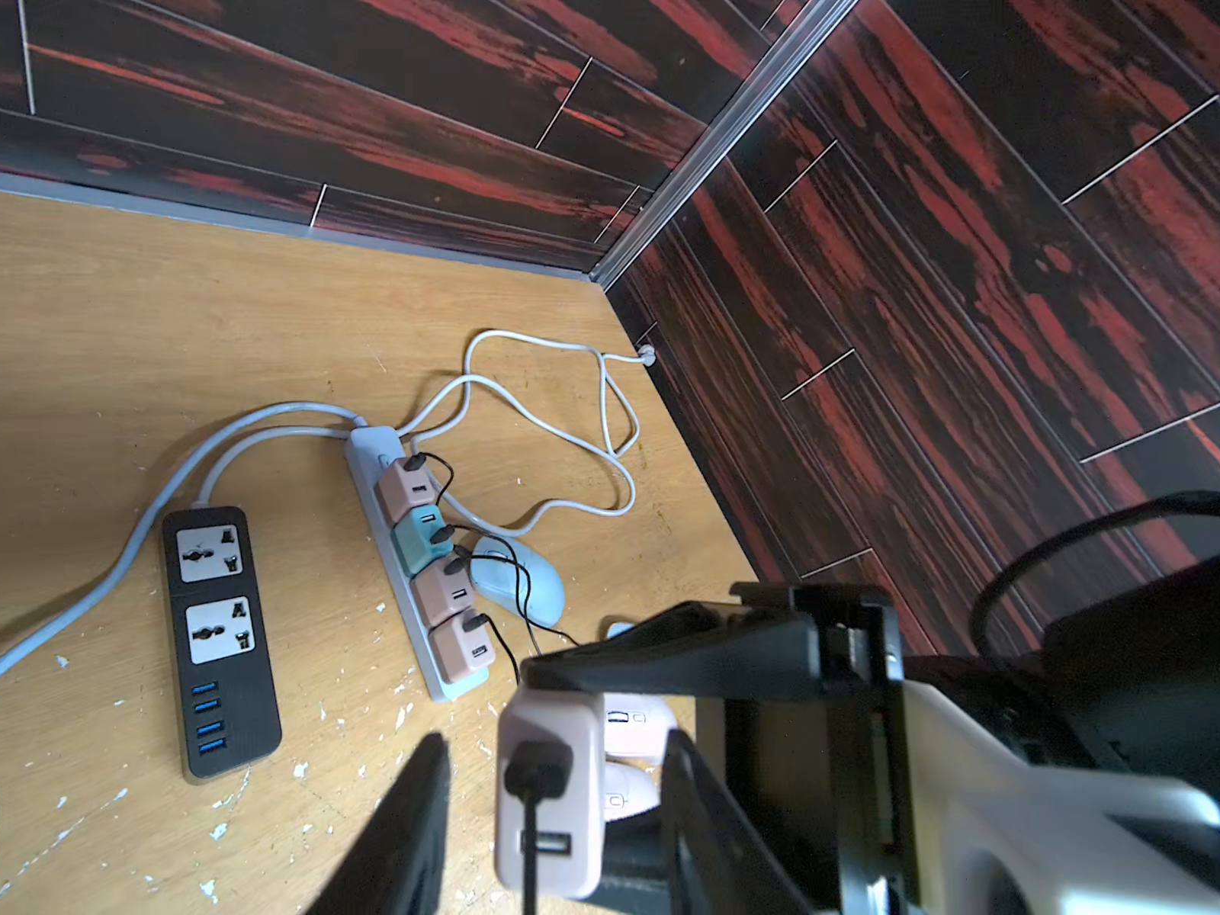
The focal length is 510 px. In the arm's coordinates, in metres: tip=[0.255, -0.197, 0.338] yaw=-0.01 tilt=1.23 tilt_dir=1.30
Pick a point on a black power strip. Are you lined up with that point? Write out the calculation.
Black power strip: pixel (224, 672)
Going straight down, the gripper lands at: (230, 858)
Offset right in the picture ~ -0.038 m
Offset up in the picture ~ 0.087 m
Picture right, in the arm's axes = (cos(yaw), sin(yaw)) = (cos(-0.01), sin(-0.01)) = (1.000, -0.010)
Picture up, in the arm's axes = (-sin(yaw), cos(yaw)) = (0.010, 1.000)
Move = offset right * picture right + offset up * picture up = -0.038 * (1.000, -0.010) + 0.087 * (0.010, 1.000) = (-0.037, 0.087) m
Goal = tip + move = (0.255, -0.197) + (-0.037, 0.087) = (0.218, -0.110) m
Length of the move = sqrt((-0.037)**2 + 0.087**2) = 0.095 m
Lined up (within 0.02 m)? 0.095 >= 0.02, so no
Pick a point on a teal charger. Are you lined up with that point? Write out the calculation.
Teal charger: pixel (422, 519)
Going straight down, the gripper lands at: (230, 858)
Offset right in the picture ~ 0.058 m
Offset up in the picture ~ 0.204 m
Picture right, in the arm's axes = (cos(yaw), sin(yaw)) = (cos(-0.01), sin(-0.01)) = (1.000, -0.010)
Picture up, in the arm's axes = (-sin(yaw), cos(yaw)) = (0.010, 1.000)
Move = offset right * picture right + offset up * picture up = 0.058 * (1.000, -0.010) + 0.204 * (0.010, 1.000) = (0.060, 0.203) m
Goal = tip + move = (0.255, -0.197) + (0.060, 0.203) = (0.315, 0.006) m
Length of the move = sqrt(0.060**2 + 0.203**2) = 0.212 m
Lined up (within 0.02 m)? 0.212 >= 0.02, so no
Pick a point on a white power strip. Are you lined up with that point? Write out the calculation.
White power strip: pixel (371, 449)
Going straight down, the gripper lands at: (230, 858)
Offset right in the picture ~ 0.014 m
Offset up in the picture ~ 0.276 m
Picture right, in the arm's axes = (cos(yaw), sin(yaw)) = (cos(-0.01), sin(-0.01)) = (1.000, -0.010)
Picture up, in the arm's axes = (-sin(yaw), cos(yaw)) = (0.010, 1.000)
Move = offset right * picture right + offset up * picture up = 0.014 * (1.000, -0.010) + 0.276 * (0.010, 1.000) = (0.017, 0.276) m
Goal = tip + move = (0.255, -0.197) + (0.017, 0.276) = (0.272, 0.079) m
Length of the move = sqrt(0.017**2 + 0.276**2) = 0.277 m
Lined up (within 0.02 m)? 0.277 >= 0.02, so no
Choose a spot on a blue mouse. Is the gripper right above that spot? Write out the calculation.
Blue mouse: pixel (493, 576)
Going straight down, the gripper lands at: (230, 858)
Offset right in the picture ~ 0.145 m
Offset up in the picture ~ 0.197 m
Picture right, in the arm's axes = (cos(yaw), sin(yaw)) = (cos(-0.01), sin(-0.01)) = (1.000, -0.010)
Picture up, in the arm's axes = (-sin(yaw), cos(yaw)) = (0.010, 1.000)
Move = offset right * picture right + offset up * picture up = 0.145 * (1.000, -0.010) + 0.197 * (0.010, 1.000) = (0.147, 0.196) m
Goal = tip + move = (0.255, -0.197) + (0.147, 0.196) = (0.402, -0.001) m
Length of the move = sqrt(0.147**2 + 0.196**2) = 0.245 m
Lined up (within 0.02 m)? 0.245 >= 0.02, so no
